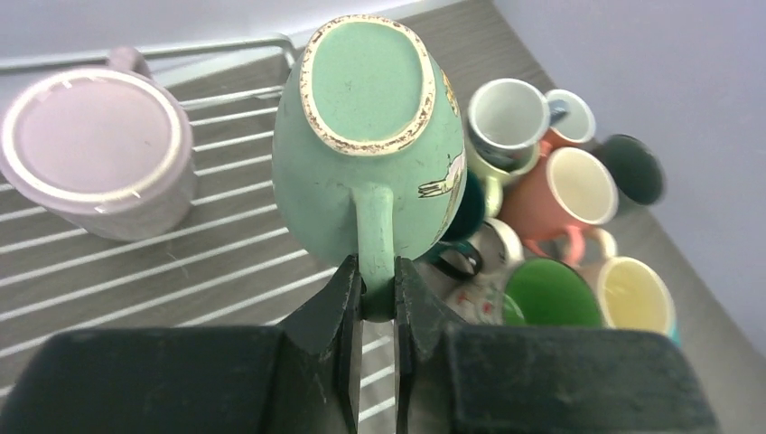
> Can I get the width of the mug at column 368, row 154?
A. 73 mm B. 116 mm C. 46 mm D. 183 mm
A
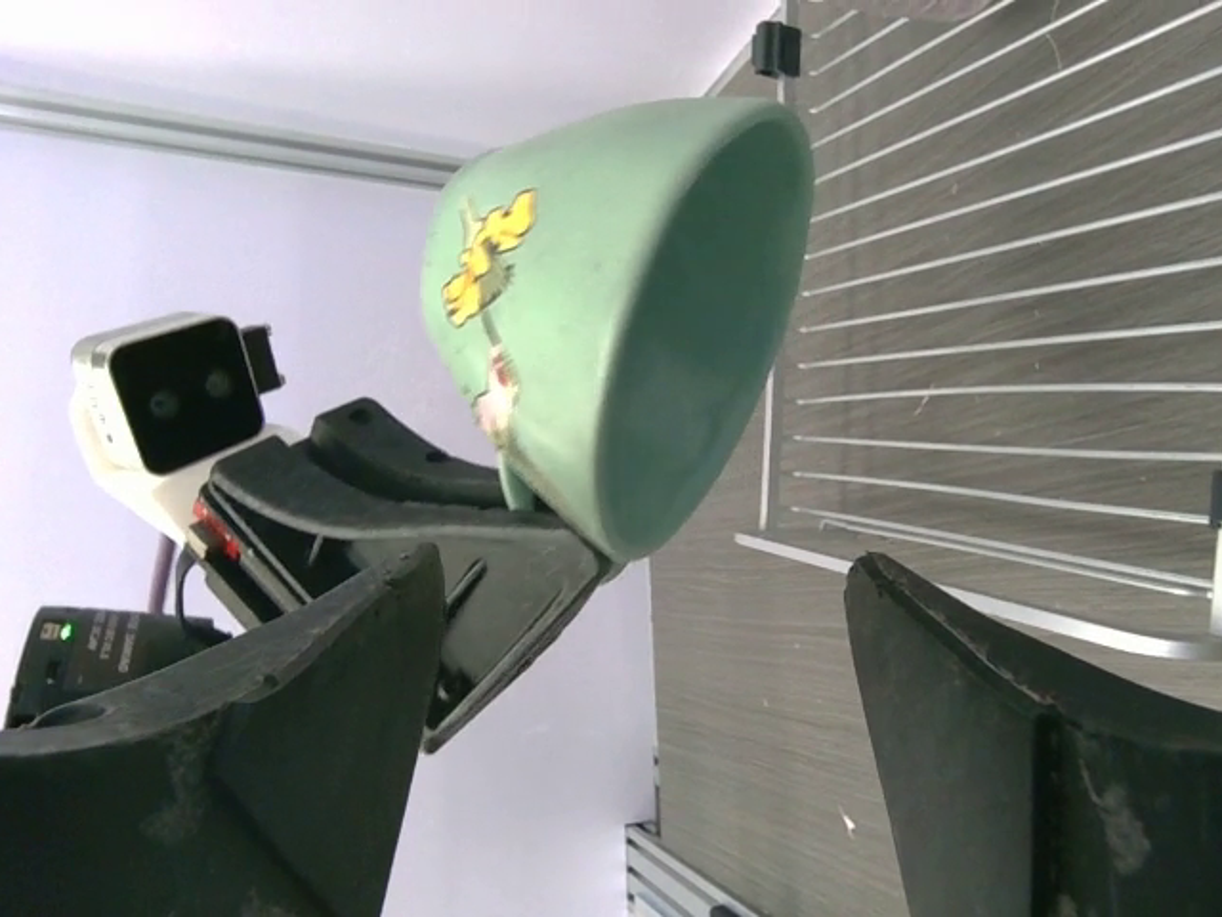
> Can I get the width of the green-lined mug at column 617, row 234?
A. 54 mm B. 83 mm C. 126 mm
B
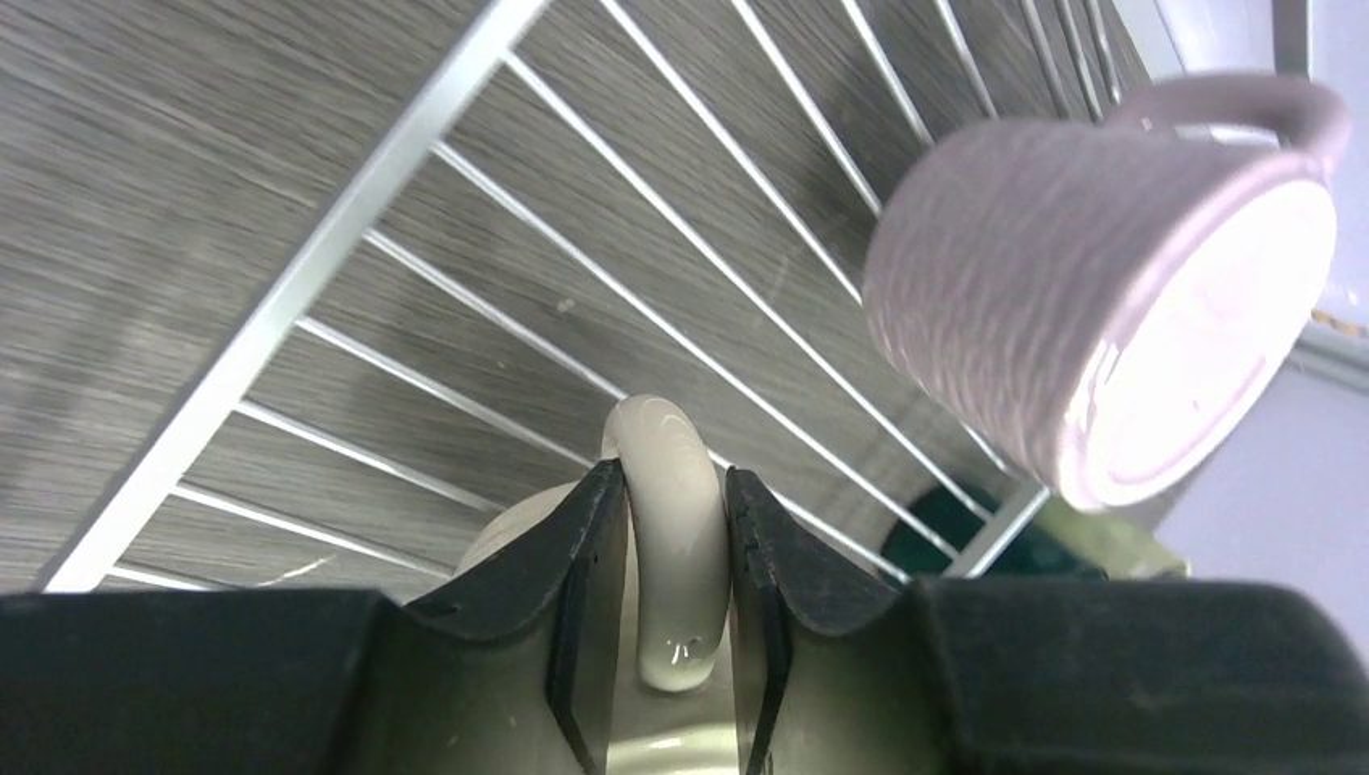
> Can I get the width of the mauve mug at column 1100, row 259?
A. 236 mm B. 112 mm C. 53 mm D. 25 mm
B
